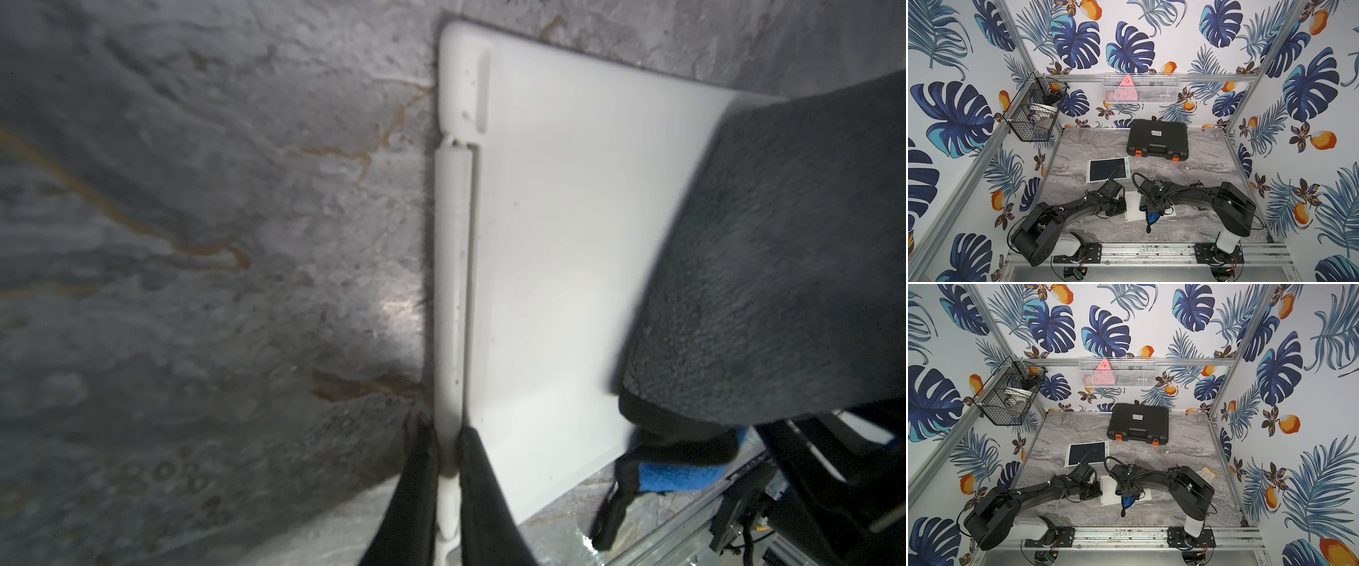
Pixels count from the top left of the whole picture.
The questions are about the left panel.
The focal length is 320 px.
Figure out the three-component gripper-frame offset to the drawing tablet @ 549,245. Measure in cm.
right: 2.7 centimeters, then up: 5.5 centimeters, then forward: 1.9 centimeters
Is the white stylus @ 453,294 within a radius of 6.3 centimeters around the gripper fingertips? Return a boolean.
true
